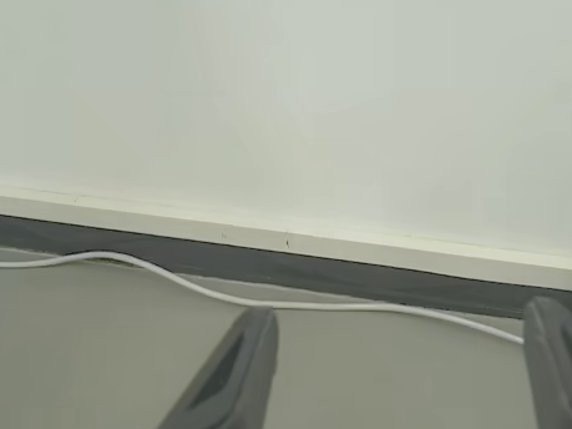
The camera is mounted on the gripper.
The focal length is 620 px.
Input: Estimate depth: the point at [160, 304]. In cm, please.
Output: 60.6 centimetres
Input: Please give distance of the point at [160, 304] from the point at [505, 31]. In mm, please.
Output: 395 millimetres
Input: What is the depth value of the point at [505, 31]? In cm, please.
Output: 39.1 centimetres
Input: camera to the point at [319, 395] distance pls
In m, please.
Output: 0.491 metres
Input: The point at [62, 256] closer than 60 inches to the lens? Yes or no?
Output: yes
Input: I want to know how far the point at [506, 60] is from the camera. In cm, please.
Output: 40.2 centimetres
